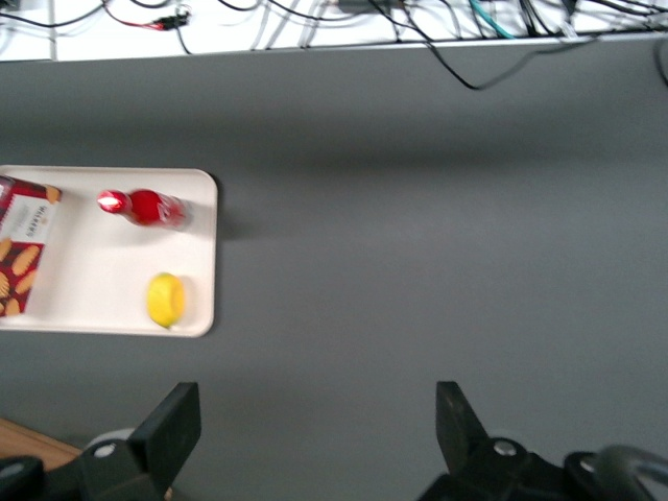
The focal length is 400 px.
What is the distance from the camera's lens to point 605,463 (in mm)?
84

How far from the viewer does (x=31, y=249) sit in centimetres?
63.3

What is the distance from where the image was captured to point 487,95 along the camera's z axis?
2.166 feet

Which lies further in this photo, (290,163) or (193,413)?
(290,163)

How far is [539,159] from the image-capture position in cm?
65.5

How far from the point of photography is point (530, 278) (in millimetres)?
647

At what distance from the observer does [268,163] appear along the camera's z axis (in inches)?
26.06

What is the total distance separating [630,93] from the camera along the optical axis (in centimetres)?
65.6

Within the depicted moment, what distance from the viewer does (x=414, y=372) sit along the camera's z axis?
64.4 centimetres

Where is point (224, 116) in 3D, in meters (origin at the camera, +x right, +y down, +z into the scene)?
(-0.189, -0.224, 0.666)

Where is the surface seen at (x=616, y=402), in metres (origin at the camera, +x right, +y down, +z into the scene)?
(0.444, 0.242, 0.637)

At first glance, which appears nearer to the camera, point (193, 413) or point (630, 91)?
point (193, 413)

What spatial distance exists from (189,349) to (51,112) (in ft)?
1.516

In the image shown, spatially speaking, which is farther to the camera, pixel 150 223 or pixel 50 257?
pixel 50 257

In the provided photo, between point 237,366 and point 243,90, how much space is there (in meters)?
0.456

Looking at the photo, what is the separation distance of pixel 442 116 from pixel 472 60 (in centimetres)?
10.9

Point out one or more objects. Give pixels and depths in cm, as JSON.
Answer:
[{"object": "tray", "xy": [95, 262], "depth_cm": 65.7}]
